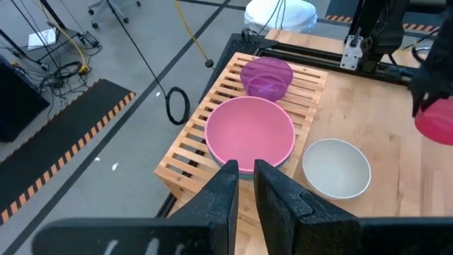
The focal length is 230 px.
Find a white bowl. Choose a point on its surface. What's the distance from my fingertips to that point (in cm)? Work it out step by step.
Where the fingertips would meet: at (249, 169), depth: about 11.0 cm
White bowl: at (335, 165), depth: about 57.9 cm
Ahead = object depth - fingertip depth = 57.9 - 11.0 = 46.9 cm
Right of the fingertips: about 26.3 cm
Down from the fingertips: about 7.1 cm
Straight-line distance = sqrt(ahead^2 + right^2 + down^2) = sqrt(46.9^2 + 26.3^2 + 7.1^2) = 54.2 cm
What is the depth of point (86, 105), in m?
2.056
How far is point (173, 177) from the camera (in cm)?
44.8
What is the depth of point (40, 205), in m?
1.551
